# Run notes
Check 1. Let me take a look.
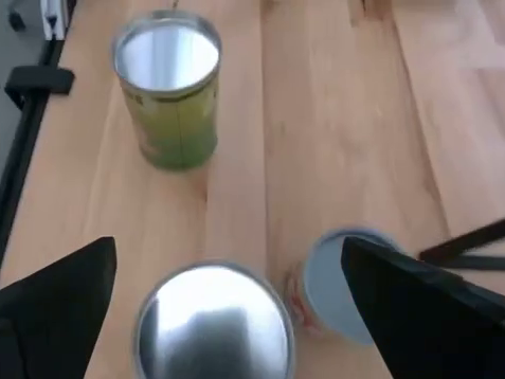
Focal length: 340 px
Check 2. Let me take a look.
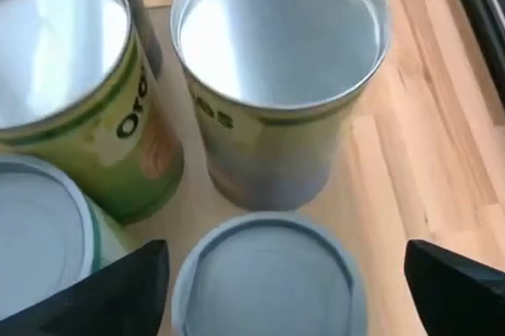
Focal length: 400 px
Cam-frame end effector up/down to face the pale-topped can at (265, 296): down
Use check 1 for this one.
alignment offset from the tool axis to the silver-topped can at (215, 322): left by 0.5 centimeters / down by 4.8 centimeters
